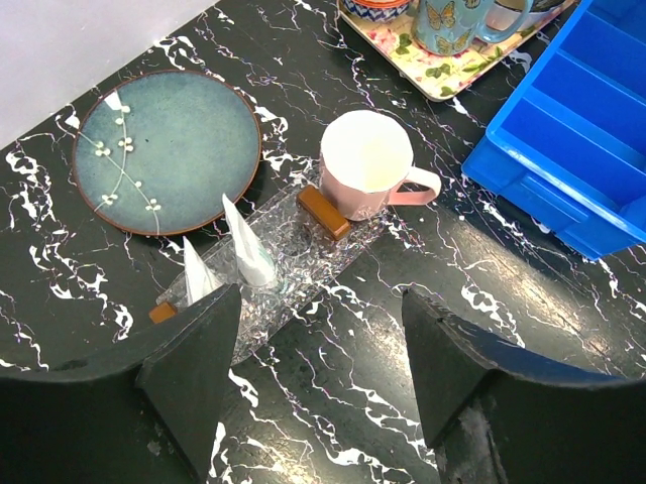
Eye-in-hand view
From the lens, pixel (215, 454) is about 38.4 centimetres away.
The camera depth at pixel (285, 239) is 37.7 centimetres.
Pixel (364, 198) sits 35.8 centimetres from the camera.
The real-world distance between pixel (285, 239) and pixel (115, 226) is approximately 19.2 centimetres.
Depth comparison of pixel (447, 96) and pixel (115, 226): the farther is pixel (447, 96).
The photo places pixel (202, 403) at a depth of 10.5 centimetres.
